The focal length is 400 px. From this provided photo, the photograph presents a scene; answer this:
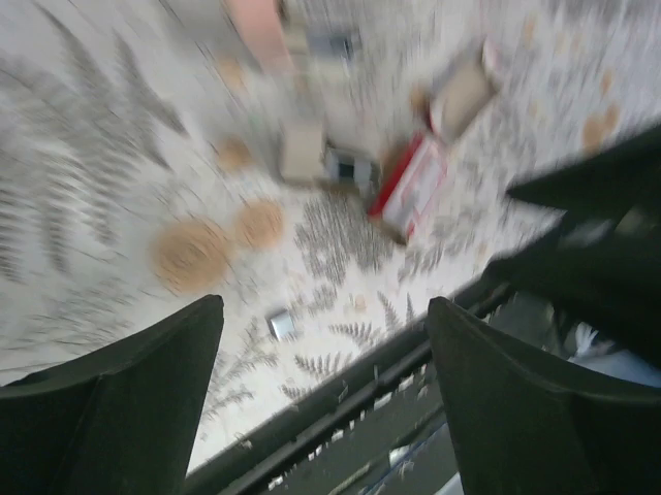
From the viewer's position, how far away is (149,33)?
18.4 cm

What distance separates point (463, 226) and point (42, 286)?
27.3 cm

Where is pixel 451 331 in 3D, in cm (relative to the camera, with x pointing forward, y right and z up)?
(11.6, 3.4, -2.3)

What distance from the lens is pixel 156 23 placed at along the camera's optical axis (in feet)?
0.605

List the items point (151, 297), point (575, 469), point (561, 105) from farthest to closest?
point (561, 105)
point (151, 297)
point (575, 469)

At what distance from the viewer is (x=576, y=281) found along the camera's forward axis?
15.7 cm

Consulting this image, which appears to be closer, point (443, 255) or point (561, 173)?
point (561, 173)

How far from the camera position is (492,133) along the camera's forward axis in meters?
0.320

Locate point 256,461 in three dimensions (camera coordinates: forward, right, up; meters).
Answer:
(0.251, -0.048, -0.132)

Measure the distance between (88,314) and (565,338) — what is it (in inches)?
17.09

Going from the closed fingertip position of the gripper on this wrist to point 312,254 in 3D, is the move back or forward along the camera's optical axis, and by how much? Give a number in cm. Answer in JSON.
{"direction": "forward", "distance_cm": 9.8}

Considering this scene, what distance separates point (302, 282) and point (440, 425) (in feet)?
0.615

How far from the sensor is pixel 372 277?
0.275m

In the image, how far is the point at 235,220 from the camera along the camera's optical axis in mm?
218

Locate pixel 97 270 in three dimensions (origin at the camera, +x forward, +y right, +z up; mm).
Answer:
(186, -110, -8)

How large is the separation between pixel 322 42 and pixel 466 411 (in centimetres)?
20.7

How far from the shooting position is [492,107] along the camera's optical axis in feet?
1.035

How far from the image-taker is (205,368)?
126mm

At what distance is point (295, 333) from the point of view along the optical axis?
0.816 feet

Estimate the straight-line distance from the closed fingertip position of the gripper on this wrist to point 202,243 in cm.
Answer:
9.2

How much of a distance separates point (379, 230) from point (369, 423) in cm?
14.1

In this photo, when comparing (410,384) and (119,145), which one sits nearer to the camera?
(119,145)

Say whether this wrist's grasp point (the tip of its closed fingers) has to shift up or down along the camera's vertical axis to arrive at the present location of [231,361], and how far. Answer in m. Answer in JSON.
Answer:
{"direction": "down", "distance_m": 0.043}

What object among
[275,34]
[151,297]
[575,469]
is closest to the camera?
[575,469]

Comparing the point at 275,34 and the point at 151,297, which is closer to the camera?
the point at 275,34

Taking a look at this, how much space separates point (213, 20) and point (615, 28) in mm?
408

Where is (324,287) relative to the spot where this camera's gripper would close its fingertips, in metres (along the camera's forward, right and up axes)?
(0.106, -0.001, -0.003)
